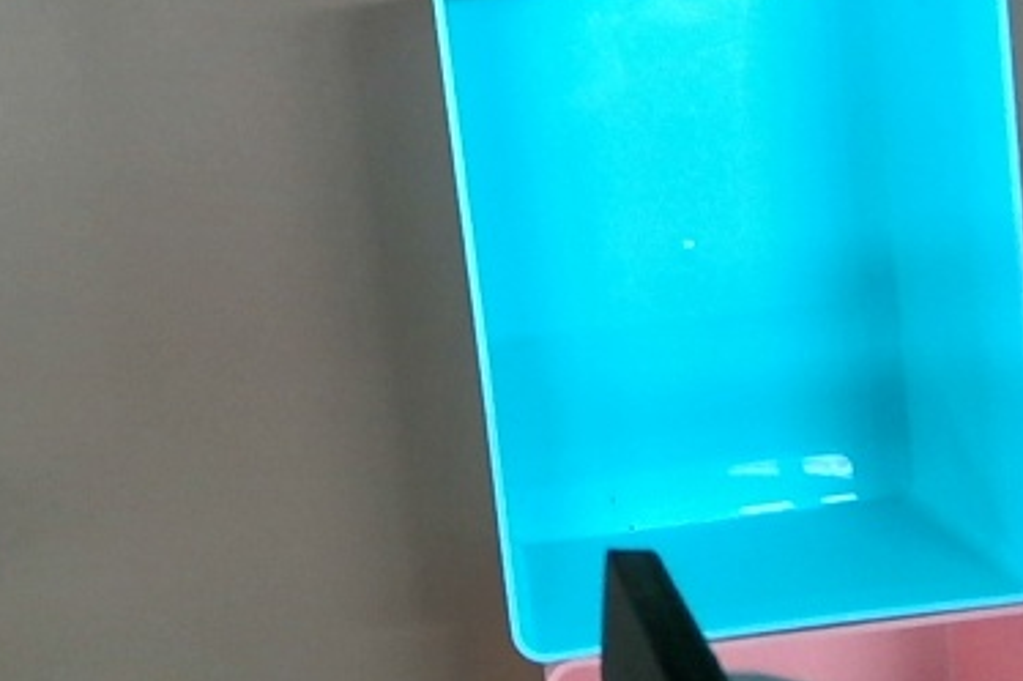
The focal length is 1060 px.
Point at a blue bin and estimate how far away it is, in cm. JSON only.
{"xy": [734, 116], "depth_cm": 54.9}
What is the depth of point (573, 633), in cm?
47.9
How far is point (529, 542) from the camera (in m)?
0.563
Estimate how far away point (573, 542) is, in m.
0.560
